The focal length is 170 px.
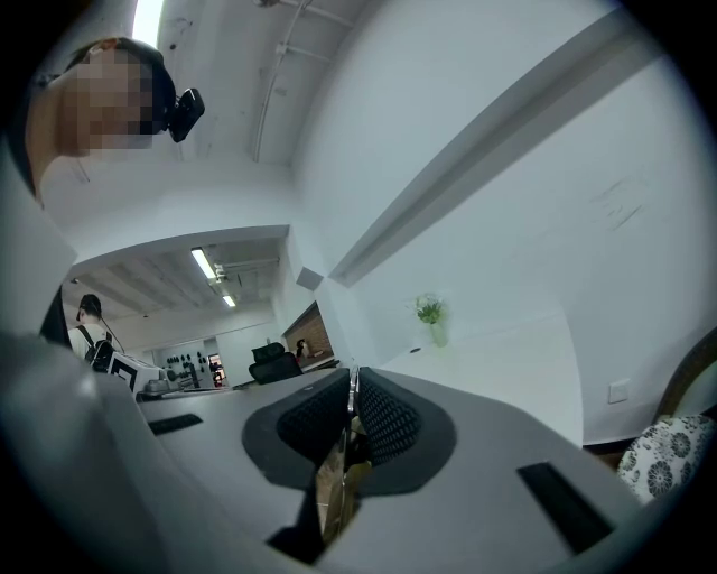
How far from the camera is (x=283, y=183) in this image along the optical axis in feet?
5.837

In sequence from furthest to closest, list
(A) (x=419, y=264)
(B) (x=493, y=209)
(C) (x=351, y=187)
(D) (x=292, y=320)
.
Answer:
1. (D) (x=292, y=320)
2. (C) (x=351, y=187)
3. (A) (x=419, y=264)
4. (B) (x=493, y=209)

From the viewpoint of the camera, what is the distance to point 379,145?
727mm

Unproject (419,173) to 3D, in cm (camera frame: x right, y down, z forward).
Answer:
(25.6, -46.7, 60.8)

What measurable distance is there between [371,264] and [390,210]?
476 millimetres

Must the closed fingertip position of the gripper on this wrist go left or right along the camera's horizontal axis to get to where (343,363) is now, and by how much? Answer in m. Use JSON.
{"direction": "left", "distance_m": 0.133}

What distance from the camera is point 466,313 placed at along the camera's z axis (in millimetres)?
718

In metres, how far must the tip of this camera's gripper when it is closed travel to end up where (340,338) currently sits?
1.451

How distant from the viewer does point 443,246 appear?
2.494 feet

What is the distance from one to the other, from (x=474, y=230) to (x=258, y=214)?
1.814 metres

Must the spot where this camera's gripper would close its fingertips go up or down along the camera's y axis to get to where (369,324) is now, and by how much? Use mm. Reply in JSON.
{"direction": "down", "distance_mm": 279}

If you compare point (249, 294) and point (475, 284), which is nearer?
point (475, 284)

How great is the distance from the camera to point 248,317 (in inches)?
207.48

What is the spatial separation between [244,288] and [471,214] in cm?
569.1

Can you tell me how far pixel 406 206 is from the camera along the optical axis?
840mm

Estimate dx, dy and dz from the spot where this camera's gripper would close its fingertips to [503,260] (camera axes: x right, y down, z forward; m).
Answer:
(0.584, -0.151, 0.442)

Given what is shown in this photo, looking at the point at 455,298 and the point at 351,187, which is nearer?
the point at 455,298

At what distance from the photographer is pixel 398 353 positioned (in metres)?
1.174

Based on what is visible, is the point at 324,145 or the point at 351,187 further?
the point at 324,145

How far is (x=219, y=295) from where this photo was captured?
423.3cm

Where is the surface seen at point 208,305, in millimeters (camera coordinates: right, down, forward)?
(-5168, 697, 4742)

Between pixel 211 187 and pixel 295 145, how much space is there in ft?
3.617

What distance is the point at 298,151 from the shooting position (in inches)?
63.44

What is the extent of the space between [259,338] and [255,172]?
207.21 inches

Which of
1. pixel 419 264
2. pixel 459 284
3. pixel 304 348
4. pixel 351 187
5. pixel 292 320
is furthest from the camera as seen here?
pixel 292 320

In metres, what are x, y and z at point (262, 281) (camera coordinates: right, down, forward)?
(-2.869, -0.104, 4.710)

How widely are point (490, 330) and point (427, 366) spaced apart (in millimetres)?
328
